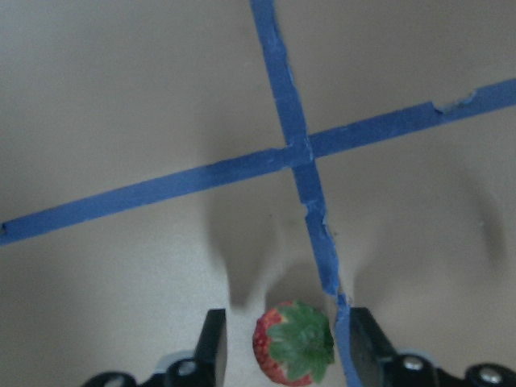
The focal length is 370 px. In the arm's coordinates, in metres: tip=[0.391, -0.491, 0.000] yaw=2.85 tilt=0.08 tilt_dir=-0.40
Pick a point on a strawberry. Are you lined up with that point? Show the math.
Strawberry: pixel (293, 340)
Spot straight below the gripper: (287, 329)
Offset right in the picture ≈ 0.002 m
Offset up in the picture ≈ 0.003 m
Picture right, in the arm's axes = (cos(yaw), sin(yaw)) = (cos(2.85), sin(2.85)) = (-0.958, 0.287)
Picture up, in the arm's axes = (-sin(yaw), cos(yaw)) = (-0.287, -0.958)
Move = offset right * picture right + offset up * picture up = 0.002 * (-0.958, 0.287) + 0.003 * (-0.287, -0.958) = (-0.003, -0.002) m
Goal = tip + move = (0.391, -0.491) + (-0.003, -0.002) = (0.388, -0.493) m
Length of the move = sqrt((-0.003)^2 + (-0.002)^2) = 0.004 m
Lined up (within 0.02 m)? 0.004 < 0.02, so yes
